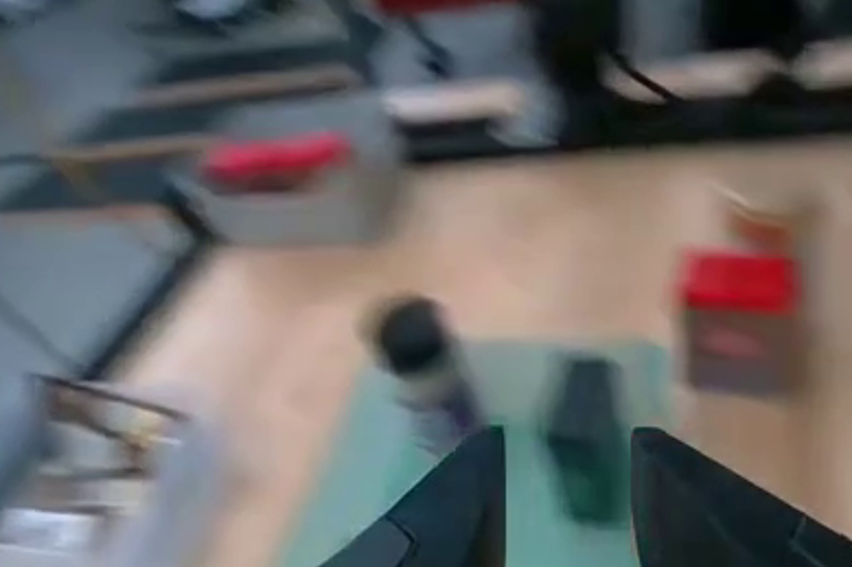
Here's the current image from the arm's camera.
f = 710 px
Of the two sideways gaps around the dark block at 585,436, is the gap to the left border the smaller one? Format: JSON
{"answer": "no"}
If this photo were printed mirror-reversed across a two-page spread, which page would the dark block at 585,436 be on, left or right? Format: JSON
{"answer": "left"}
